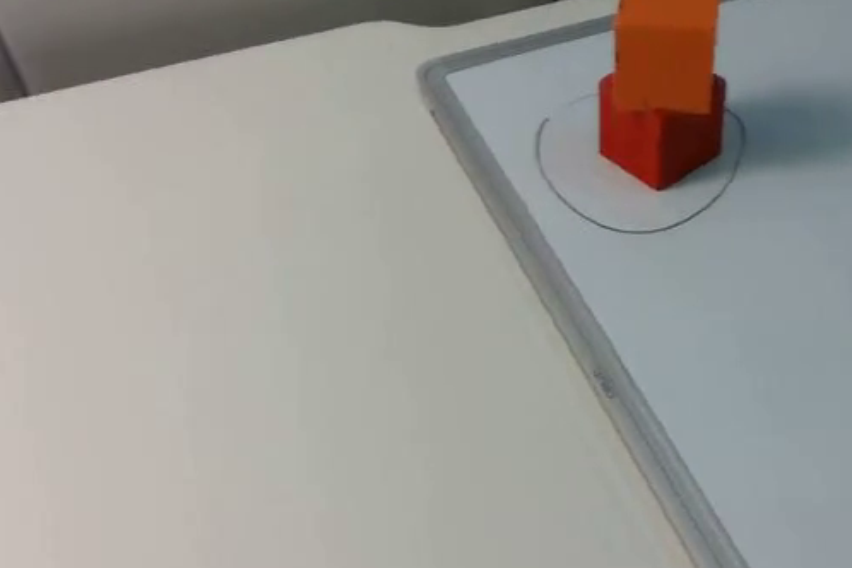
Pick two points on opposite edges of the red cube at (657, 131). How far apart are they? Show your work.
Real span ≈ 6.8 cm
Edges: (600, 131), (722, 133)
Span in pixels = √((722 − 600)² + (133 − 131)²) = 122 px
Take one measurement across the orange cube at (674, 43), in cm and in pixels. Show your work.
Real span ≈ 4.9 cm
Edges: (615, 39), (714, 46)
Span in pixels = √((714 − 615)² + (46 − 39)²) = 99 px
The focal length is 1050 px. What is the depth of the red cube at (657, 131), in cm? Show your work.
Depth = focal length × real span / span in pixels = 1050 × 6.8 / 122 = 58.5 cm
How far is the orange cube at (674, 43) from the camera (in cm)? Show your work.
Depth = focal length × real span / span in pixels = 1050 × 4.9 / 99 = 52.0 cm
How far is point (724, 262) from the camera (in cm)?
55.2
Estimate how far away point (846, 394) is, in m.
0.49
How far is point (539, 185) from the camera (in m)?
0.60
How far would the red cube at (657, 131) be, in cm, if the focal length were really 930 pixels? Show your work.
Depth = focal length × real span / span in pixels = 930 × 6.8 / 122 = 51.8 cm
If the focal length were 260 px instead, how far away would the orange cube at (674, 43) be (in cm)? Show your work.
Depth = focal length × real span / span in pixels = 260 × 4.9 / 99 = 12.9 cm
